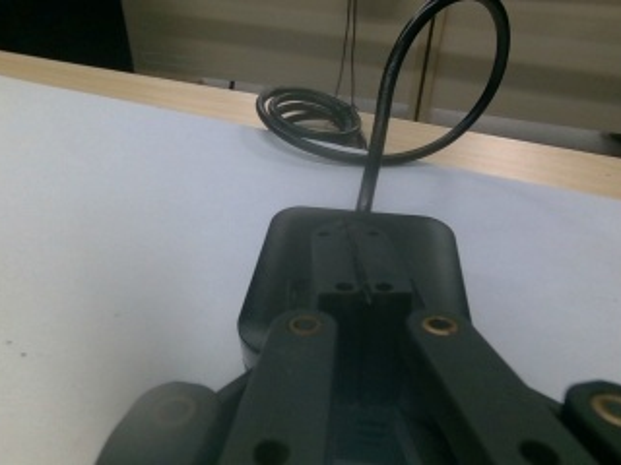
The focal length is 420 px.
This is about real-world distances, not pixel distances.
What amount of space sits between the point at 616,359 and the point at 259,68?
147.1 cm

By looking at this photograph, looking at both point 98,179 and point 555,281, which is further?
point 98,179

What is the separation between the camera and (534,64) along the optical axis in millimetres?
1188

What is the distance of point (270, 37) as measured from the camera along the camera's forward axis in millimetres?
1387

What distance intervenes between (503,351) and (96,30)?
4.226 ft

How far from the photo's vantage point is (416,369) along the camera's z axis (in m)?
0.07

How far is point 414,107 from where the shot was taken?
135.5cm

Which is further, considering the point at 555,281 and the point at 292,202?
the point at 292,202

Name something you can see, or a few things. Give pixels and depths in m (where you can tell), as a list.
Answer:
- small coil (309, 111): 0.348 m
- black cable (478, 111)

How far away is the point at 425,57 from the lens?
1272 millimetres

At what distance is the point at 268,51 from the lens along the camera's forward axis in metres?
1.42

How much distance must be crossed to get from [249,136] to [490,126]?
1235 mm

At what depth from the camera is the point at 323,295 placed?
3.22 inches

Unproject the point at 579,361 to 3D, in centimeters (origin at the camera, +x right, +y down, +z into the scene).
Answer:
(10.6, 5.1, 16.5)

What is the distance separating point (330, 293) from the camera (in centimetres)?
8.1

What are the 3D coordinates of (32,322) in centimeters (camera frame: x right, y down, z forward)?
(-11.8, 3.8, 17.7)

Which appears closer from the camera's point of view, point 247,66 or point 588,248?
point 588,248

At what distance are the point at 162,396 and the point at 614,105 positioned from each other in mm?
1469
